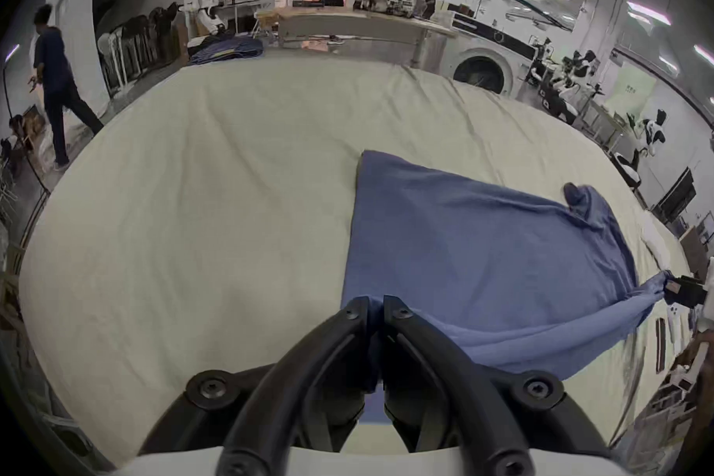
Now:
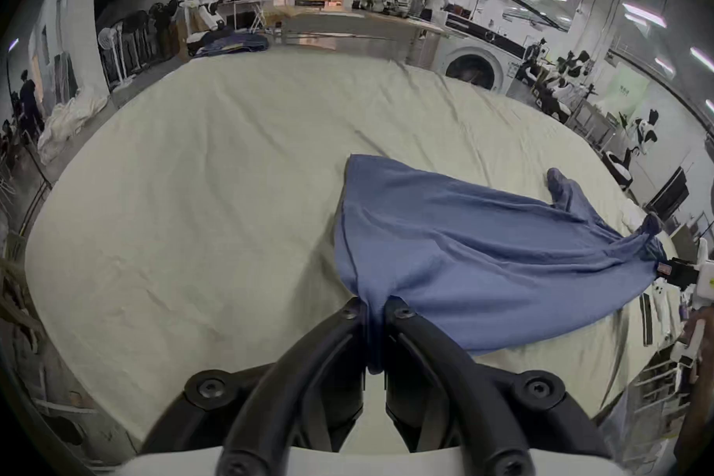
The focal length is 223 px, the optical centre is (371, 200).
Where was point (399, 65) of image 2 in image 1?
[406, 69]
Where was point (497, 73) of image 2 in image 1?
[506, 75]
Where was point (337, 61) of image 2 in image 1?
[338, 65]
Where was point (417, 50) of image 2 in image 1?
[422, 53]
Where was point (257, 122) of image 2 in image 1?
[242, 143]
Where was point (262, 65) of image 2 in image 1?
[255, 72]
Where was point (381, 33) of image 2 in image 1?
[384, 35]
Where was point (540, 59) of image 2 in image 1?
[545, 58]
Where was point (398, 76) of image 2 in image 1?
[404, 81]
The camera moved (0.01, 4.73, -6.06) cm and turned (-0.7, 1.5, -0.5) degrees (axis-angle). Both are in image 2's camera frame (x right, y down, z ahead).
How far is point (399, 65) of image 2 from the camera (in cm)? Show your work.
Match in image 1: (406, 69)
Lens distortion: too large to triangulate
Estimated depth ≈ 75.6 cm
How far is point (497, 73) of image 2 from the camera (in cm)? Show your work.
Match in image 1: (506, 75)
Lens distortion: too large to triangulate
Estimated depth ≈ 118.0 cm
